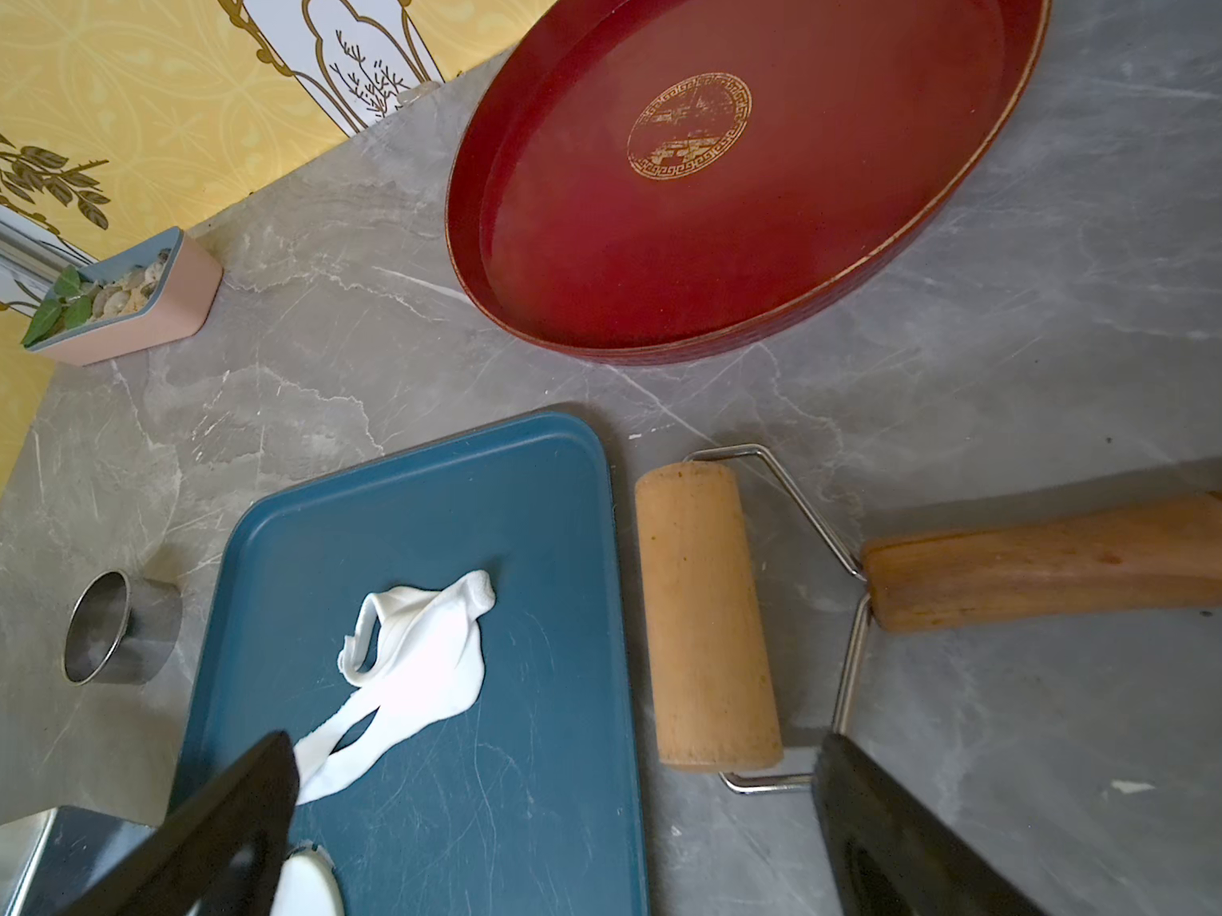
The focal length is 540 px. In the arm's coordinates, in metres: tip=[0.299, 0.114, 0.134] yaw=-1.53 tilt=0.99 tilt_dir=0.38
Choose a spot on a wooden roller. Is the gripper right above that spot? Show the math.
Wooden roller: pixel (723, 719)
Going straight down, the gripper lands at: (681, 751)
Offset right in the picture ≈ 0.013 m
Offset up in the picture ≈ 0.008 m
Picture right, in the arm's axes = (cos(yaw), sin(yaw)) = (cos(-1.53), sin(-1.53)) = (0.041, -0.999)
Picture up, in the arm's axes = (-sin(yaw), cos(yaw)) = (0.999, 0.041)
Move = offset right × picture right + offset up × picture up = 0.013 × (0.041, -0.999) + 0.008 × (0.999, 0.041) = (0.009, -0.013) m
Goal = tip + move = (0.299, 0.114) + (0.009, -0.013) = (0.308, 0.101) m
Distance to move = √(0.009² + (-0.013)²) = 0.016 m
Lined up (within 0.02 m)? 0.016 < 0.02, so yes
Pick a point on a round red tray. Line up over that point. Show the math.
Round red tray: pixel (723, 134)
Going straight down, the gripper lands at: (681, 751)
Offset right in the picture ≈ 0.044 m
Offset up in the picture ≈ 0.278 m
Picture right, in the arm's axes = (cos(yaw), sin(yaw)) = (cos(-1.53), sin(-1.53)) = (0.041, -0.999)
Picture up, in the arm's axes = (-sin(yaw), cos(yaw)) = (0.999, 0.041)
Move = offset right × picture right + offset up × picture up = 0.044 × (0.041, -0.999) + 0.278 × (0.999, 0.041) = (0.280, -0.033) m
Goal = tip + move = (0.299, 0.114) + (0.280, -0.033) = (0.579, 0.081) m
Distance to move = √(0.280² + (-0.033)²) = 0.282 m
Lined up before moving (within 0.02 m)? 0.282 ≥ 0.02, so no
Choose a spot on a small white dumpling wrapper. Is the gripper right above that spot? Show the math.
Small white dumpling wrapper: pixel (425, 680)
Going straight down, the gripper lands at: (681, 751)
Offset right in the picture ≈ -0.124 m
Offset up in the picture ≈ 0.025 m
Picture right, in the arm's axes = (cos(yaw), sin(yaw)) = (cos(-1.53), sin(-1.53)) = (0.041, -0.999)
Picture up, in the arm's axes = (-sin(yaw), cos(yaw)) = (0.999, 0.041)
Move = offset right × picture right + offset up × picture up = -0.124 × (0.041, -0.999) + 0.025 × (0.999, 0.041) = (0.020, 0.125) m
Goal = tip + move = (0.299, 0.114) + (0.020, 0.125) = (0.319, 0.239) m
Distance to move = √(0.020² + 0.125²) = 0.127 m
Lined up (within 0.02 m)? 0.127 ≥ 0.02, so no
